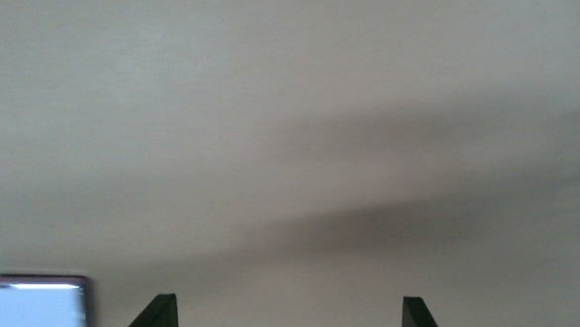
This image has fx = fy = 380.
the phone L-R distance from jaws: Left 19.6 cm.
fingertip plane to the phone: 11.9 cm.
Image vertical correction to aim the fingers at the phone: Down.
